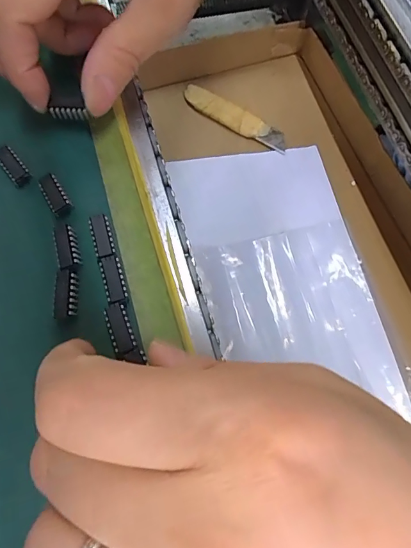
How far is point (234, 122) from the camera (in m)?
0.331
